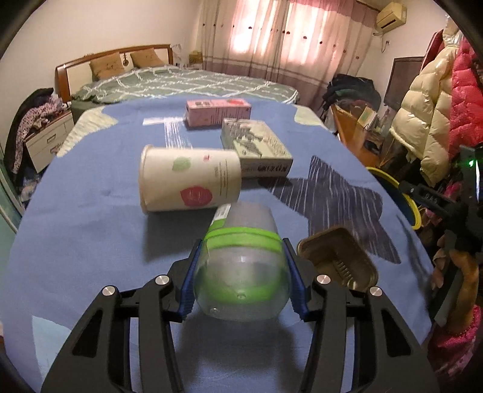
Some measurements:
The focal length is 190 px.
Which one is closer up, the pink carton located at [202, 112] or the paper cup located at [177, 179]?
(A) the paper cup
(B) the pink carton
(A) the paper cup
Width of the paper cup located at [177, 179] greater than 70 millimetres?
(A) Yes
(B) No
(B) No
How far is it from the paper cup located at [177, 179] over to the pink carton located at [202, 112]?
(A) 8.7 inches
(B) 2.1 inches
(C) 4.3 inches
(A) 8.7 inches
